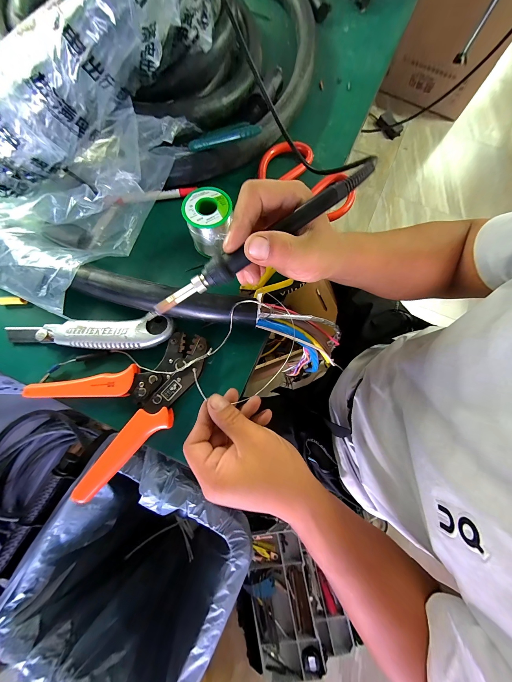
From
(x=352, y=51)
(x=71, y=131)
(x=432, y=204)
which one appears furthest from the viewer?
(x=432, y=204)

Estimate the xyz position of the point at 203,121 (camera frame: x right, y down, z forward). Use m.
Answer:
(-0.071, -0.300, 0.324)

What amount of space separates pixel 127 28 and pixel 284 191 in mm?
190

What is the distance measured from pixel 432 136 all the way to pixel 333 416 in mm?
1999

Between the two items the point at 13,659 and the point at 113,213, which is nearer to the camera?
the point at 113,213

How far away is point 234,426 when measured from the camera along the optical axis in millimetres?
206

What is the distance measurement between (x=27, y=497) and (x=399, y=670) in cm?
114.8

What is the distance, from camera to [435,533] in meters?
0.197

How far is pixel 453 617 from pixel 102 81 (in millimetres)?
536

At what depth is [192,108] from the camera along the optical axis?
1.006ft

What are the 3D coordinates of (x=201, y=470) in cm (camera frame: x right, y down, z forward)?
(-4.5, 10.5, 19.2)

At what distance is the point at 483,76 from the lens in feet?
4.372

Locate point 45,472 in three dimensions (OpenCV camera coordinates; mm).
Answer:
(-796, 498, 891)

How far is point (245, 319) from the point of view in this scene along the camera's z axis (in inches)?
9.97

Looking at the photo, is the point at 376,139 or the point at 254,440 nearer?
the point at 254,440

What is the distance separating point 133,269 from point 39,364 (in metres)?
0.149

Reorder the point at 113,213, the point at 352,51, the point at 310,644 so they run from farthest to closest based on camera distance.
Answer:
the point at 310,644, the point at 352,51, the point at 113,213

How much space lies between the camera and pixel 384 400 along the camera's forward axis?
1.048 ft

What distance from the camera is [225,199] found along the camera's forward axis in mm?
260

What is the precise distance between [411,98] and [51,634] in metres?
2.706

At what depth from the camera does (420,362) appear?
267 mm

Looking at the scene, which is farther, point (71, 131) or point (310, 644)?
point (310, 644)

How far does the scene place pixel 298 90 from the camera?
0.338m
